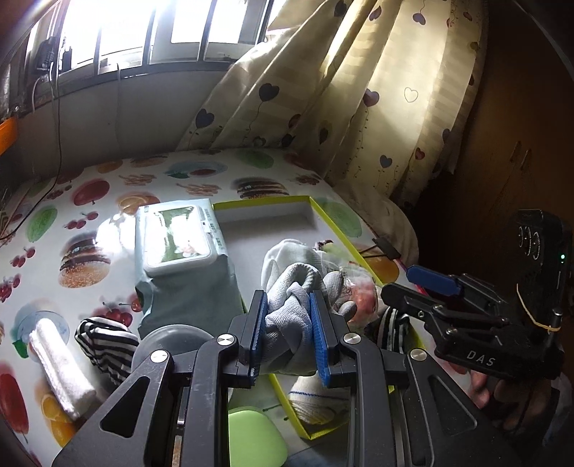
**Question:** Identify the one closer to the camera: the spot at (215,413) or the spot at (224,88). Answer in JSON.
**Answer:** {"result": "spot at (215,413)"}

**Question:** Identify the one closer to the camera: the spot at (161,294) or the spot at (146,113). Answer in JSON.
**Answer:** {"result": "spot at (161,294)"}

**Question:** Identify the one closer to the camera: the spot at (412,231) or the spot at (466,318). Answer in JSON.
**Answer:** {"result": "spot at (466,318)"}

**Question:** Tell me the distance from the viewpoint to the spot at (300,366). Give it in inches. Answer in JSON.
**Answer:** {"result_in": 4.0}

